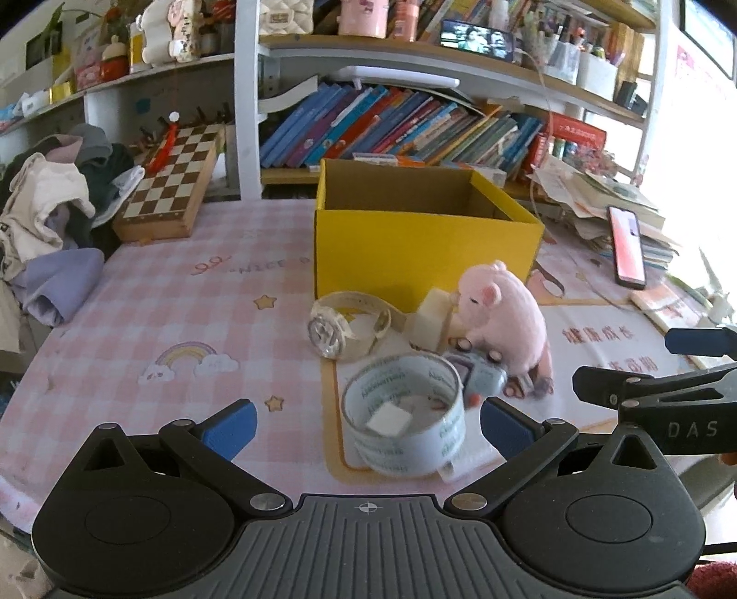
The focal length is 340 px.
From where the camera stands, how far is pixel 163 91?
657mm

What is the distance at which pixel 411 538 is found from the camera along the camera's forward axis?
0.163 ft

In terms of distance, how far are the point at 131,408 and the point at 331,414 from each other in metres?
0.182

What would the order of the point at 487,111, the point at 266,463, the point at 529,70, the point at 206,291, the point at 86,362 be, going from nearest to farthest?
the point at 266,463 → the point at 86,362 → the point at 206,291 → the point at 529,70 → the point at 487,111

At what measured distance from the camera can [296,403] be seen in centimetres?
27.4

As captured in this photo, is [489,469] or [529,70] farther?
[529,70]

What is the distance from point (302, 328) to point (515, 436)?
0.271 m

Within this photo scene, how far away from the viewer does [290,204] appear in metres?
0.607

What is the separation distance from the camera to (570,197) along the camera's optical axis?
0.570 metres

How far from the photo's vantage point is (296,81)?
706 mm

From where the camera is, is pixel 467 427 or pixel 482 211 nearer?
pixel 467 427

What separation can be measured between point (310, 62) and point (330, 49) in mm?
179

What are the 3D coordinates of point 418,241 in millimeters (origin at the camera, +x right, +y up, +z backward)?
(47, 72, -320)

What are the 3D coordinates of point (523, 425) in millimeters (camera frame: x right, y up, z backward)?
(50, -35, -100)

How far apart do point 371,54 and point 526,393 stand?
684mm

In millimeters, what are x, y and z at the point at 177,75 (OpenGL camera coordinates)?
(-513, 647, -639)

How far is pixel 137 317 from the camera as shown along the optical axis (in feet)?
1.100

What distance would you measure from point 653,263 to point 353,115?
28.60 inches

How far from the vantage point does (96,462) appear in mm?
64

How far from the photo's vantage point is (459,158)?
697 mm

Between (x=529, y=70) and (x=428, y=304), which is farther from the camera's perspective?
(x=529, y=70)

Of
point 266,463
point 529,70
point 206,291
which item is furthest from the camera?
point 529,70

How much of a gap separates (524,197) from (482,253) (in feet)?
1.571
